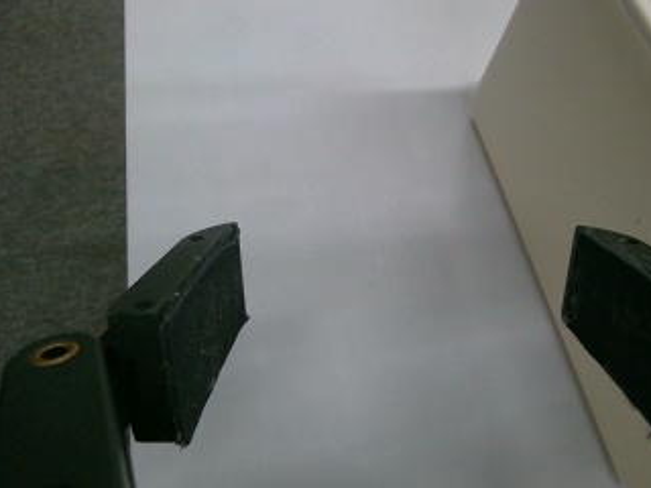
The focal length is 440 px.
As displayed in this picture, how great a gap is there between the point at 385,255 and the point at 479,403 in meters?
0.056

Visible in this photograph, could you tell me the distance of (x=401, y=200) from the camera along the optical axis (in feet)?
0.523

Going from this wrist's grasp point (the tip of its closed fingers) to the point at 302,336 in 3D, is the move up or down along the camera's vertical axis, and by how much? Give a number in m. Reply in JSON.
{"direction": "down", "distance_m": 0.021}

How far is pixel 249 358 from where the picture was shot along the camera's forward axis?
0.135 metres

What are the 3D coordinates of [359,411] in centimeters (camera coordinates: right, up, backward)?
(1.0, -5.0, -13.1)

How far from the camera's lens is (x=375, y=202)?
159 mm

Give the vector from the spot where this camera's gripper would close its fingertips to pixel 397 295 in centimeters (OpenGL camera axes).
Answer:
(0.6, -1.0, -3.3)

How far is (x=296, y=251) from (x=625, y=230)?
96 millimetres

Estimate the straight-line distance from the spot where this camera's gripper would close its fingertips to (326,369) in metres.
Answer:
0.043

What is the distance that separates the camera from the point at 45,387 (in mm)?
58

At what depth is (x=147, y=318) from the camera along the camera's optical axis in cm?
6.4

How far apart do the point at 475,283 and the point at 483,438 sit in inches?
1.93

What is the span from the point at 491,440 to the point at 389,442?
1.23 inches

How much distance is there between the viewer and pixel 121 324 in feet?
0.214

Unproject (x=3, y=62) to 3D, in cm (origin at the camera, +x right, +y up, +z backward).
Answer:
(-65.9, 37.4, -95.7)

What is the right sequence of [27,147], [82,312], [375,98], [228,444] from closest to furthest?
[228,444] < [375,98] < [82,312] < [27,147]

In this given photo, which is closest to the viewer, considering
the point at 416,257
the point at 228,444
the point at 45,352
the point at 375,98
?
the point at 45,352

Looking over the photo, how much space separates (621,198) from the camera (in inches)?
4.12

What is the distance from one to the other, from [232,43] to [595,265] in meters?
0.160

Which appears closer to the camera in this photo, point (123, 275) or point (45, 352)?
point (45, 352)

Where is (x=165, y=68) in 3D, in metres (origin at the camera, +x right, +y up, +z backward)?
(-0.061, 0.068, -0.174)

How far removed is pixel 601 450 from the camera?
129 millimetres

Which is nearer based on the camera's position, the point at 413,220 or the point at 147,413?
the point at 147,413

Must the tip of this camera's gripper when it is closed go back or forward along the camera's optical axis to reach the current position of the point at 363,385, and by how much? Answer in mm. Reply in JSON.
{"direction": "forward", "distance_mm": 22}

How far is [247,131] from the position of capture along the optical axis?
0.167 m

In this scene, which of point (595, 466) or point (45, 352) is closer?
point (45, 352)

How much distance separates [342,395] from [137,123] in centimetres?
11.9
